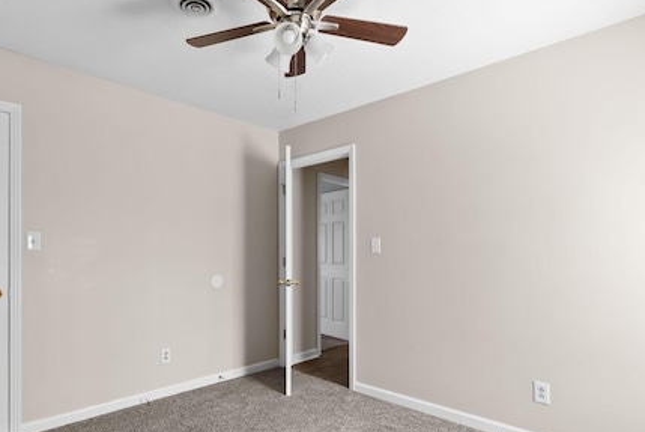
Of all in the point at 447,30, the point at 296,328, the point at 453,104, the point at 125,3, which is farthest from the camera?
the point at 296,328

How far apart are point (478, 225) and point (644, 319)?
3.30ft

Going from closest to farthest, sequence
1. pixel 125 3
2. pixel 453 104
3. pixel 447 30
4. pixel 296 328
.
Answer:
pixel 125 3
pixel 447 30
pixel 453 104
pixel 296 328

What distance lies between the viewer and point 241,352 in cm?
373

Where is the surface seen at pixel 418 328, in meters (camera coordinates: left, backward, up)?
(-0.72, -3.08, -0.87)

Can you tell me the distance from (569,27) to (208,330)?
3288 millimetres

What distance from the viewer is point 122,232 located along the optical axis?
2957 mm

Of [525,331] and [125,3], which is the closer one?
[125,3]

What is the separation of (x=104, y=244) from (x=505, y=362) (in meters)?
2.89

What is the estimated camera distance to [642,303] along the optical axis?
7.45ft

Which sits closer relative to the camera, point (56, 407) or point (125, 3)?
point (125, 3)

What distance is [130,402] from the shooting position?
2861mm

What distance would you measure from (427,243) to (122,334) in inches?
94.3

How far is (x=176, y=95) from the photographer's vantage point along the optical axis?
10.7 ft

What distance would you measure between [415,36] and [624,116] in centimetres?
120

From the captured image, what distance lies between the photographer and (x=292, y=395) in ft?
10.6

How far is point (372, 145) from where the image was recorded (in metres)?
3.48

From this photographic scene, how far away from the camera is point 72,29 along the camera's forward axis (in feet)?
7.49

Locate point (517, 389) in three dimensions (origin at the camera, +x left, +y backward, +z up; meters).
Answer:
(-1.24, -2.61, -1.11)

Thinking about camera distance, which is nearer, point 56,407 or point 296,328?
point 56,407

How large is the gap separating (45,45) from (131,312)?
6.08 feet

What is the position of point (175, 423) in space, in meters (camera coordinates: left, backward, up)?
(1.02, -2.60, -1.44)

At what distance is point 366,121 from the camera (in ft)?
11.6
